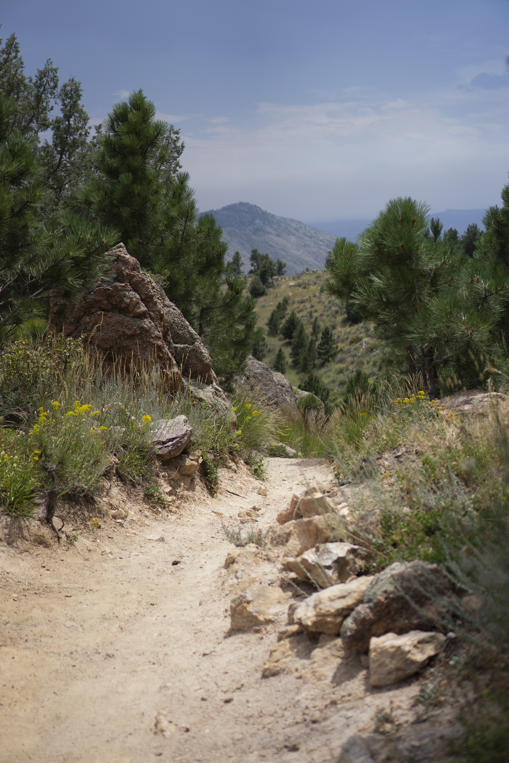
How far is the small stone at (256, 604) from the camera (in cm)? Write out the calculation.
Endpoints: (230, 614), (291, 593)
Actual size ≈ 34.9 cm
Size in the image = √((291 - 230)² + (614 - 593)²) = 65 px
Focal length ≈ 490 px
Distance from the camera = focal length × actual size / size in the image = 490 × 34.9 / 65 = 263.1 cm
